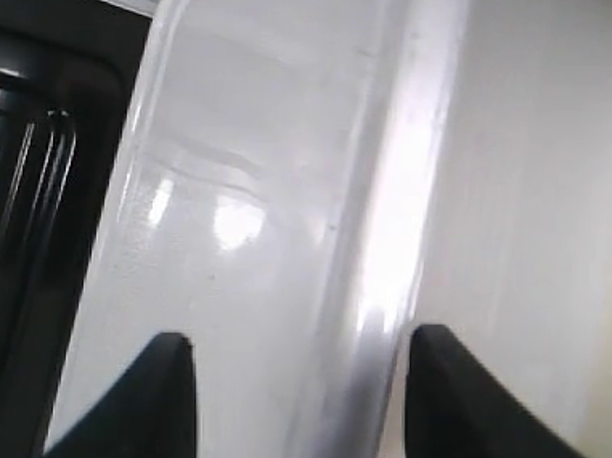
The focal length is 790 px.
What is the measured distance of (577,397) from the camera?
0.16 m

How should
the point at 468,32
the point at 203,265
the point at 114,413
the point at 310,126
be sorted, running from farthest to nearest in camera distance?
the point at 203,265 > the point at 310,126 > the point at 468,32 > the point at 114,413

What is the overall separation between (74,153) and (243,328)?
0.17 metres

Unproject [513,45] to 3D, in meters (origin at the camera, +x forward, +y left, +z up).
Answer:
(0.139, -0.037, 0.032)

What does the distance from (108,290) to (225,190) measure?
0.229 ft

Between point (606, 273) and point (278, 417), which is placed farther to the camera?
point (606, 273)

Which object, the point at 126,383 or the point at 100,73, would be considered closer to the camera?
the point at 126,383

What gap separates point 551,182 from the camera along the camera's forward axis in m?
0.15

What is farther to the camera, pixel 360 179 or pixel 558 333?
pixel 558 333

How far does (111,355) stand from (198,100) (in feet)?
0.24

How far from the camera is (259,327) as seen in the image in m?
0.15

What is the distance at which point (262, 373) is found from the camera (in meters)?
0.15

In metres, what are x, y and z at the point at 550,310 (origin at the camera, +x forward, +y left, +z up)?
(0.156, -0.047, -0.016)

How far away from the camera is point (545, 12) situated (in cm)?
14.4

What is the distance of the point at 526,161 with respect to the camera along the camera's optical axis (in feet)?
0.47

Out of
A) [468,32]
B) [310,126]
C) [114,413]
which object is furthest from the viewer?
[310,126]

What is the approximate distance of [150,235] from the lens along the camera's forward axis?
21.0 cm

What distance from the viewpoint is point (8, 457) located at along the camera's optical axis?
313 millimetres

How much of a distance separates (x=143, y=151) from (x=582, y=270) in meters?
0.12

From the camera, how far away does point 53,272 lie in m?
0.31

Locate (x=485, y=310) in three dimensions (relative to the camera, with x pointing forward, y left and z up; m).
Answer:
(0.142, -0.032, -0.014)
